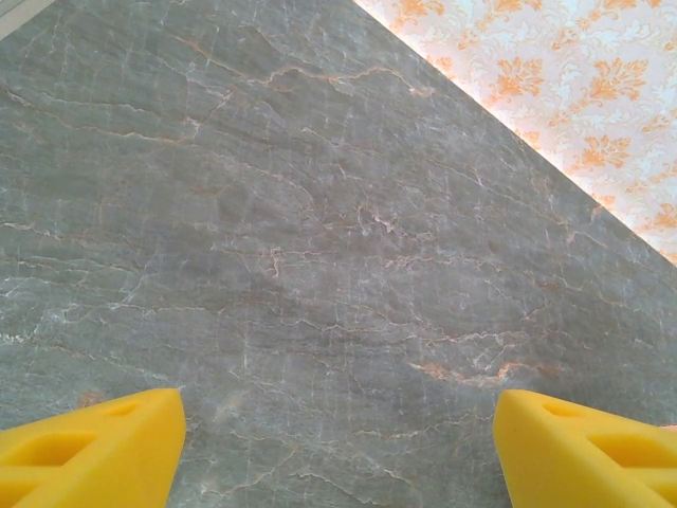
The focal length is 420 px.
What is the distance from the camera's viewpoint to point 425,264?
367 millimetres

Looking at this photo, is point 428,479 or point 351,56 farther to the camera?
point 351,56

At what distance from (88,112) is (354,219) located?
0.207m

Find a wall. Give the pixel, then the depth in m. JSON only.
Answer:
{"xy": [592, 95], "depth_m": 0.444}

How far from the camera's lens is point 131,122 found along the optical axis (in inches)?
11.36

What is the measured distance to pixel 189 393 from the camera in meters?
0.253

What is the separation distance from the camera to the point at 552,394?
15.22 inches

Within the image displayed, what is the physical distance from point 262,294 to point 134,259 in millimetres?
86

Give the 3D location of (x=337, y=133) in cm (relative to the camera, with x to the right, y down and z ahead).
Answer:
(0.4, -10.7, 36.8)

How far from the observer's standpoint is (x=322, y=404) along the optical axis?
0.942ft

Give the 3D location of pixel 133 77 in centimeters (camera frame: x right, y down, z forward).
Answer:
(-14.5, -12.9, 30.0)

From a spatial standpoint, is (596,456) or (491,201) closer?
(596,456)

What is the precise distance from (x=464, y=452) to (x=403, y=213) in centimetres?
20.3

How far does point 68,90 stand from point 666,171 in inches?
23.88

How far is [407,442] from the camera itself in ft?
1.007

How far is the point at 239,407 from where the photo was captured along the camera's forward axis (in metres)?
0.264

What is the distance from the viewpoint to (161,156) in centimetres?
29.1

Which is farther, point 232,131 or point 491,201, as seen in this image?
point 491,201
